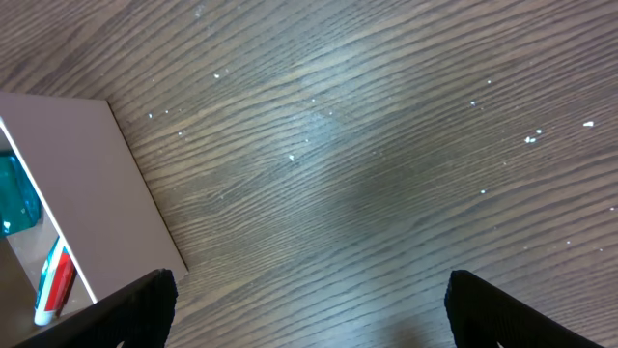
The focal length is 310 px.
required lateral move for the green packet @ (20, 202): Left
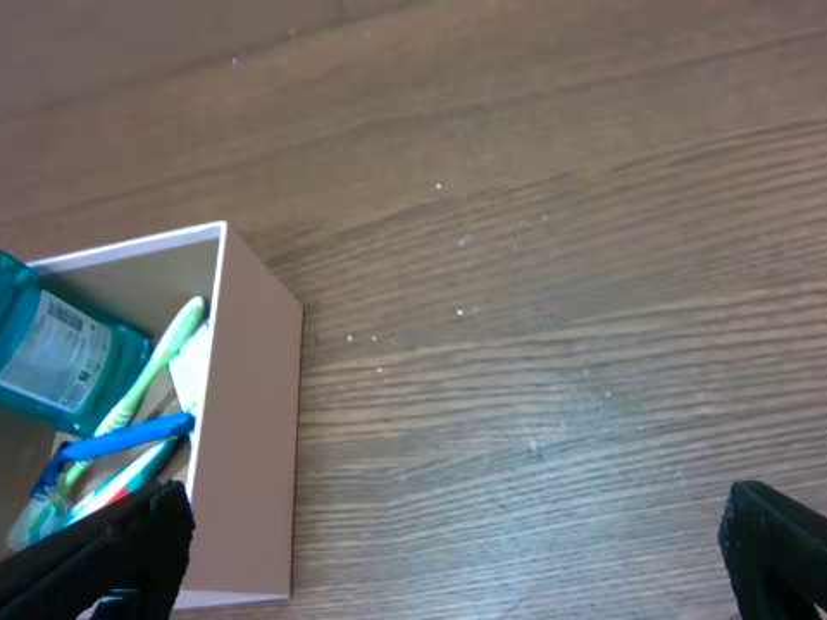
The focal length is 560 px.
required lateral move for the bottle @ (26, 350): Left
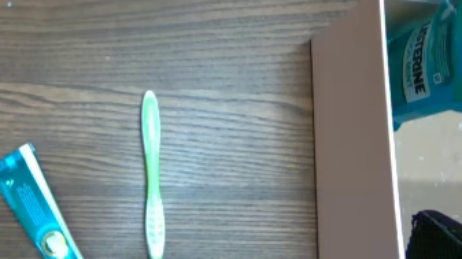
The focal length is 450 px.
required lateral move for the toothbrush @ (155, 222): Left
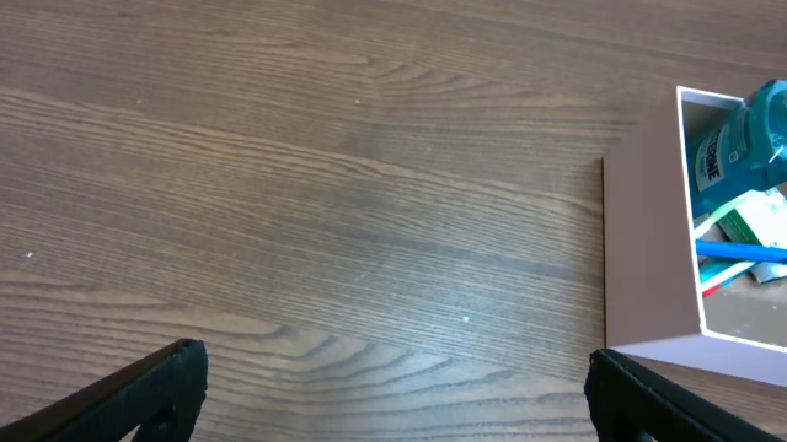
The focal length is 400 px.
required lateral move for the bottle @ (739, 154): Right
